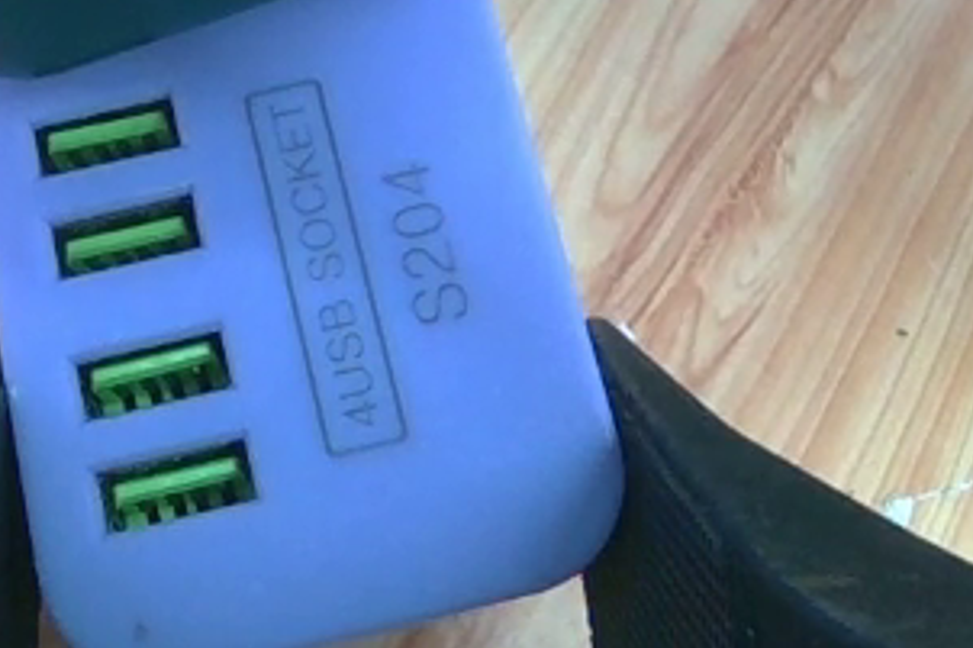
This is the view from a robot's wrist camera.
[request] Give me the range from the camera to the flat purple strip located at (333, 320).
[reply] It's about 0.115 m away.
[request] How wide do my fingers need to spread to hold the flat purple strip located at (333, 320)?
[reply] Probably around 0.047 m.
